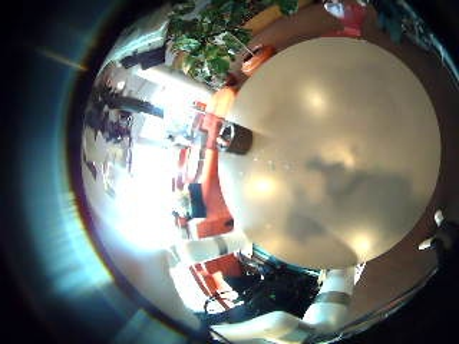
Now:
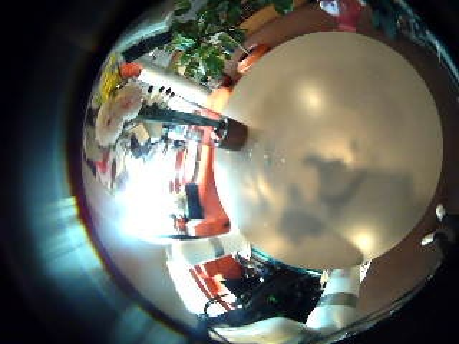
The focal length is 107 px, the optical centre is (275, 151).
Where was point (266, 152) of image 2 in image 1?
[270, 157]
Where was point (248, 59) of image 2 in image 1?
[253, 60]
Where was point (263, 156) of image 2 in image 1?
[267, 161]
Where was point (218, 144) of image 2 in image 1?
[224, 148]
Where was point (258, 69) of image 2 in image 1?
[264, 74]
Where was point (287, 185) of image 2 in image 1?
[290, 189]
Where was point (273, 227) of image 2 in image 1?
[275, 228]
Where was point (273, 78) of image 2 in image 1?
[278, 84]
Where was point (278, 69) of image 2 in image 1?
[284, 75]
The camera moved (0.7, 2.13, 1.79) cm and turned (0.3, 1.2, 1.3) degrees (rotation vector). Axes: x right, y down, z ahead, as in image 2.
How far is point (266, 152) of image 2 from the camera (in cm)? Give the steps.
Same point in image 1: (270, 157)
Lens distortion: small
With the camera's turn undone = (270, 157) rotated by (-0.3, -1.2, -1.3) degrees = (268, 158)
Disparity in y = 158 - 152 = 6 px, too small to triangulate
Estimated depth ~ 32.7 cm
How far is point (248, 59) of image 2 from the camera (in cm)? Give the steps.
Same point in image 1: (253, 60)
Lens distortion: too large to triangulate
Estimated depth ~ 126.5 cm
